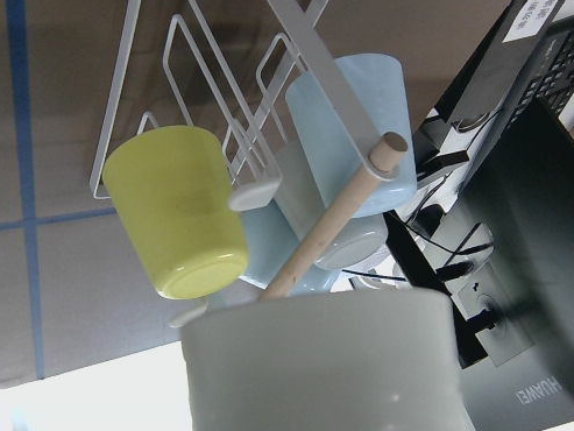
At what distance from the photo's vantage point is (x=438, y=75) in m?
0.533

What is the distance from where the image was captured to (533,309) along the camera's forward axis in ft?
2.160

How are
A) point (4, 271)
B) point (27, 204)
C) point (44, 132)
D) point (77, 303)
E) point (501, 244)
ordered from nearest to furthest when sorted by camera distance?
point (44, 132) → point (27, 204) → point (4, 271) → point (77, 303) → point (501, 244)

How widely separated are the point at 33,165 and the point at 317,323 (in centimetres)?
36.6

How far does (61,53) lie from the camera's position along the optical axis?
339mm

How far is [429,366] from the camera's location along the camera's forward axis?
115mm

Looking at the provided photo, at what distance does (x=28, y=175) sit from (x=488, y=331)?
62.4cm

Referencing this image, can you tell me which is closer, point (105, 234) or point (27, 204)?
point (27, 204)

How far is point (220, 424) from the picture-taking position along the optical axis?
4.45 inches

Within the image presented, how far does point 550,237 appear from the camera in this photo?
60.7 centimetres

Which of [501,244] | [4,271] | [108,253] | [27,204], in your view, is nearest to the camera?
[27,204]

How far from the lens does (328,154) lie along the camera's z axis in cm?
31.8

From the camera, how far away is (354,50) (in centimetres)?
45.2

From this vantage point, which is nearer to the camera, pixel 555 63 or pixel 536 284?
pixel 536 284

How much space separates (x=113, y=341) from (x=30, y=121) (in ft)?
1.474

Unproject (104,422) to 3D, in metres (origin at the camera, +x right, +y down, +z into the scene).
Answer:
(-0.689, 0.780, 2.008)

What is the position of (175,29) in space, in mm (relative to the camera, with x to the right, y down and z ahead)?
(-73, -122, 358)

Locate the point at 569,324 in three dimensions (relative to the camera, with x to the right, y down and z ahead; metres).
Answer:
(0.322, 0.124, 0.608)

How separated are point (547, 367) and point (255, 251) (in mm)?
458

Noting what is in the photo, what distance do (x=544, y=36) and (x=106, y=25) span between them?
2.016 feet

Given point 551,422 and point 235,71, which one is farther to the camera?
point 551,422

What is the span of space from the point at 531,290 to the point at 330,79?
491mm

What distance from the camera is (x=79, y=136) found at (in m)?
0.404
